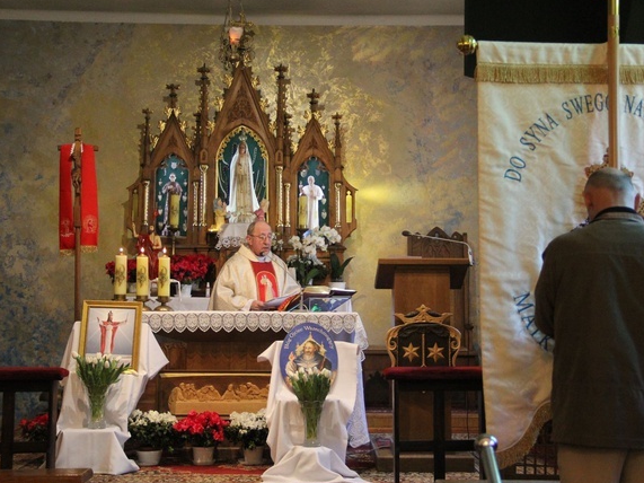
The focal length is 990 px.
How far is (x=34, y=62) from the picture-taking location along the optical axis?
37.7ft

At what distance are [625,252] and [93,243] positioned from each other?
20.4 ft

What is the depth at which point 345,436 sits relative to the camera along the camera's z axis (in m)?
7.05

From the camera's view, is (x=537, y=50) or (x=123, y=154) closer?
(x=537, y=50)

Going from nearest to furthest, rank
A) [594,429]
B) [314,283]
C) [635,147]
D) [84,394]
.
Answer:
[594,429] < [635,147] < [84,394] < [314,283]

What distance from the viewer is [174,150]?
11.1 meters

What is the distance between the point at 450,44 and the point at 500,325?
7.98 meters

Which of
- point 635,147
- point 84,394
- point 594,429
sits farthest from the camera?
point 84,394

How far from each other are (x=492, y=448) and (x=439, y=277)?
16.3 ft

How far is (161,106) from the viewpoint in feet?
37.8

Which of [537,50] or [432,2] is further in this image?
[432,2]

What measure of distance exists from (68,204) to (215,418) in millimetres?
2649

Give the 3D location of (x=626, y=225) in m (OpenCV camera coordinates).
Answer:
(1.15, -0.06, 3.72)

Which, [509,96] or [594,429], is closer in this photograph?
[594,429]

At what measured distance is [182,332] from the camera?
7.93 meters

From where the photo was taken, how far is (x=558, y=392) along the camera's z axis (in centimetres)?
376

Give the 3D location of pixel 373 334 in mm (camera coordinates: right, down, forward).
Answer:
(598, 1072, 11412)

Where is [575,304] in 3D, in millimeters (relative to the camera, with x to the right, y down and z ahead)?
(949, 234, 3692)

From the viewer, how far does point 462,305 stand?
11155 millimetres

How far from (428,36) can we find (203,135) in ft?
9.64

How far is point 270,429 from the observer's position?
7.08m

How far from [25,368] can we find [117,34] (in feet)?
23.9

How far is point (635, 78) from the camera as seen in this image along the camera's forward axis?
435 centimetres
